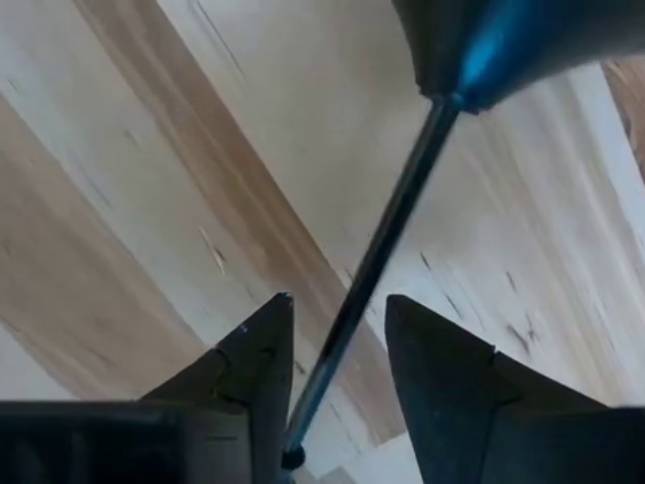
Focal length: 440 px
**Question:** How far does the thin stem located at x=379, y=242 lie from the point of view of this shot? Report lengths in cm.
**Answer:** 12.0

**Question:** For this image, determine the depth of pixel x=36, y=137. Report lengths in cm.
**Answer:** 10.5

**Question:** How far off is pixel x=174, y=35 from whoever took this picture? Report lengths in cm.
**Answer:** 10.2

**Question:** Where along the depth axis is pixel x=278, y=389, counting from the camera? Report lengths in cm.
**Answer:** 7.1

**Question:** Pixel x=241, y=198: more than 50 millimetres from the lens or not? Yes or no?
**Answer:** Yes

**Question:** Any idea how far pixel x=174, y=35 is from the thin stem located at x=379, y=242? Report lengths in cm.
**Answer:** 7.3

